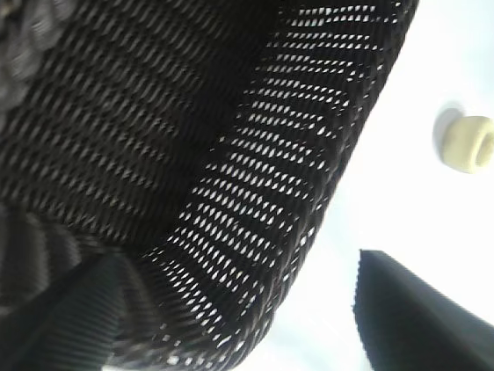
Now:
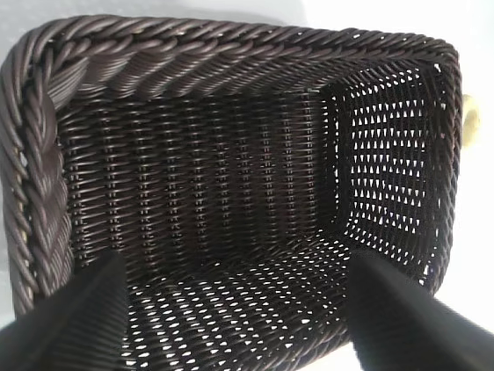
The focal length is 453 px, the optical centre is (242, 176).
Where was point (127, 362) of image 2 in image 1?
hidden
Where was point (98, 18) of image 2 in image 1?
out of view
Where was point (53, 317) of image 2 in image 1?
on the gripper
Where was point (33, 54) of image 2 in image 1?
out of view
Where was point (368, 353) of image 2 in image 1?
on the gripper
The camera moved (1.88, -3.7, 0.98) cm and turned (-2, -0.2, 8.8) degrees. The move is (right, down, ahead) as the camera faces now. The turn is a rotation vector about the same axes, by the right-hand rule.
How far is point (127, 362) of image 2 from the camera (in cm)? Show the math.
In image 1: hidden, so can't triangulate
Depth ≈ 23.3 cm
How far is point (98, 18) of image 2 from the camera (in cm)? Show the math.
In image 1: out of view, so can't triangulate
Depth ≈ 17.4 cm
